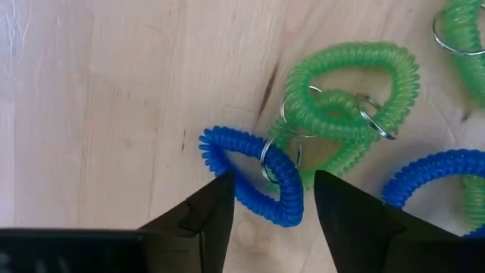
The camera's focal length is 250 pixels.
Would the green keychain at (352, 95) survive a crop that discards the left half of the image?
yes

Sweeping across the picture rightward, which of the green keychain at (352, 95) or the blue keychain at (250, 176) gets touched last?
the green keychain

